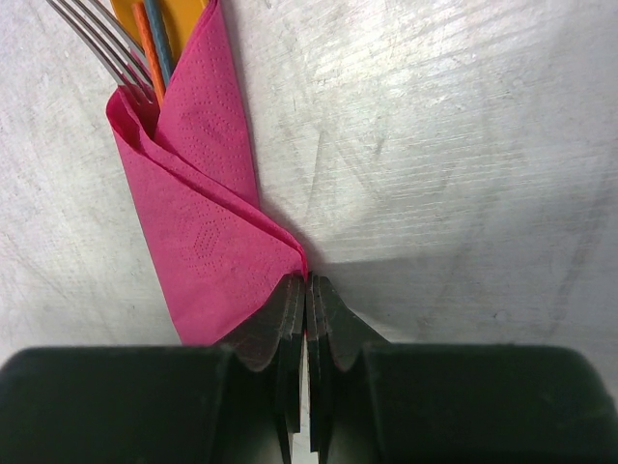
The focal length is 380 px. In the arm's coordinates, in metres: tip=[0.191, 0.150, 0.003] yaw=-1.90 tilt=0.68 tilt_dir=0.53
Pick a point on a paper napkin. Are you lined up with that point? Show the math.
Paper napkin: pixel (208, 232)
Spot straight below the gripper: (306, 272)
Offset right in the picture ≈ -0.040 m
Offset up in the picture ≈ 0.013 m
Picture right, in the arm's axes = (cos(yaw), sin(yaw)) = (cos(-1.90), sin(-1.90)) = (-0.323, -0.946)
Picture up, in the arm's axes = (-sin(yaw), cos(yaw)) = (0.946, -0.323)
Move = offset right × picture right + offset up × picture up = -0.040 × (-0.323, -0.946) + 0.013 × (0.946, -0.323) = (0.025, 0.034) m
New position = tip + move = (0.191, 0.150) + (0.025, 0.034) = (0.216, 0.184) m
Distance to move = √(0.025² + 0.034²) = 0.042 m
Lined up (within 0.02 m)? 0.042 ≥ 0.02, so no
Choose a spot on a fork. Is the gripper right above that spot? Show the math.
Fork: pixel (101, 43)
Spot straight below the gripper: (306, 272)
Offset right in the picture ≈ -0.100 m
Offset up in the picture ≈ 0.083 m
Picture right, in the arm's axes = (cos(yaw), sin(yaw)) = (cos(-1.90), sin(-1.90)) = (-0.323, -0.946)
Picture up, in the arm's axes = (-sin(yaw), cos(yaw)) = (0.946, -0.323)
Move = offset right × picture right + offset up × picture up = -0.100 × (-0.323, -0.946) + 0.083 × (0.946, -0.323) = (0.111, 0.068) m
New position = tip + move = (0.191, 0.150) + (0.111, 0.068) = (0.302, 0.218) m
Distance to move = √(0.111² + 0.068²) = 0.130 m
Lined up (within 0.02 m)? 0.130 ≥ 0.02, so no
